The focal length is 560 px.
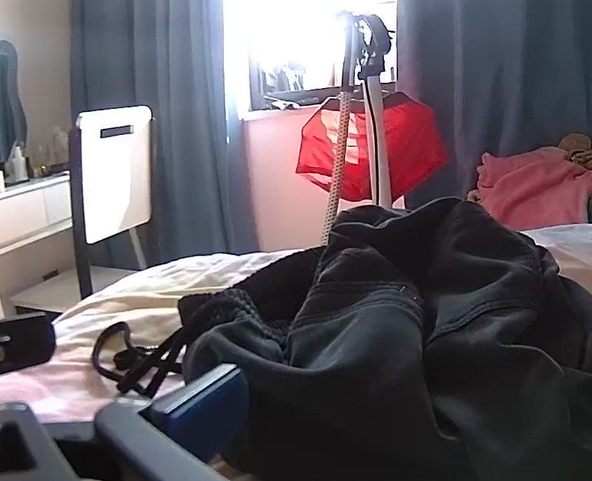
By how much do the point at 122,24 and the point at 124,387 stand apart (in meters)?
1.986

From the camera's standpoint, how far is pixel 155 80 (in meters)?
2.110

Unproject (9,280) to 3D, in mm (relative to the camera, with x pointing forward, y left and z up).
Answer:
(1797, 1041, -135)

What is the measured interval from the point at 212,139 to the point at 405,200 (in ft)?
2.537

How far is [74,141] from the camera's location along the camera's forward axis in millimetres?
1439

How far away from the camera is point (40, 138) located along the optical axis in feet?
6.861

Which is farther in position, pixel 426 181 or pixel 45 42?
pixel 45 42

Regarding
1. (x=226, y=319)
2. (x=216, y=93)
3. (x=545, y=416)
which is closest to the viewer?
(x=545, y=416)

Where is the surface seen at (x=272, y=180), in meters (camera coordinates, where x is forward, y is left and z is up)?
(2.102, 0.092, 0.227)

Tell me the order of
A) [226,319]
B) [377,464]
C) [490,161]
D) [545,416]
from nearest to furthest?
[545,416], [377,464], [226,319], [490,161]

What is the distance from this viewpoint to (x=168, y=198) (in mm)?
2133

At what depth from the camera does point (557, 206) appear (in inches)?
54.24

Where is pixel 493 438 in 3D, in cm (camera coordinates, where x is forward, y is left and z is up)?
(28.2, -10.6, -11.2)

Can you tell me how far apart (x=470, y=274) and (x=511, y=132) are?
4.680 feet

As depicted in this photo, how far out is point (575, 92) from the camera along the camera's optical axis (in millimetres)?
1592

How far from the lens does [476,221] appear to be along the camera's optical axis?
0.460m

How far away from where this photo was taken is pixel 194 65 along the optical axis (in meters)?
1.994

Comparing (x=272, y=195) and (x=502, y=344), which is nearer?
(x=502, y=344)

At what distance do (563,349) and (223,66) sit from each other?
1.819 metres

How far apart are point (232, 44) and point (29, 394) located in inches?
68.47

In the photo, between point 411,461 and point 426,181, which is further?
point 426,181

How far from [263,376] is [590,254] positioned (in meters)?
0.492

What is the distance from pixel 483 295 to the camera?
37.3 centimetres
